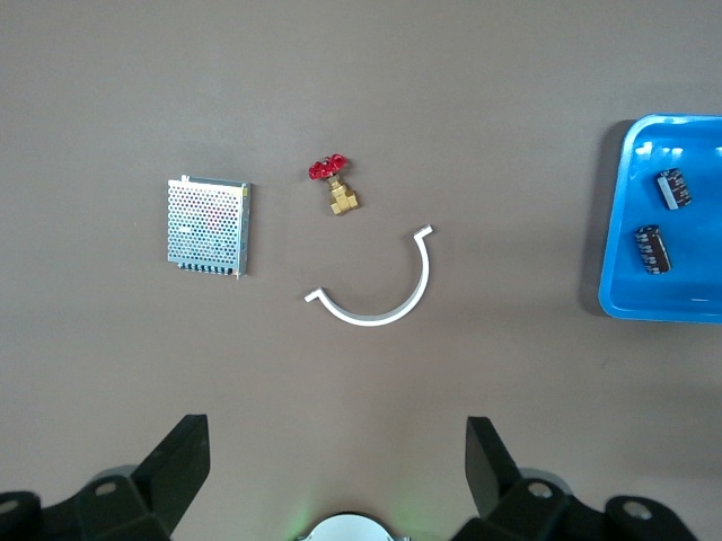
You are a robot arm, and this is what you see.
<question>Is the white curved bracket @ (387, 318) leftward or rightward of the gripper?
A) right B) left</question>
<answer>A)</answer>
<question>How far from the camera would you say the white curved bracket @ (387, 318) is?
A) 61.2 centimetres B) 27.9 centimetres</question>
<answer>A)</answer>
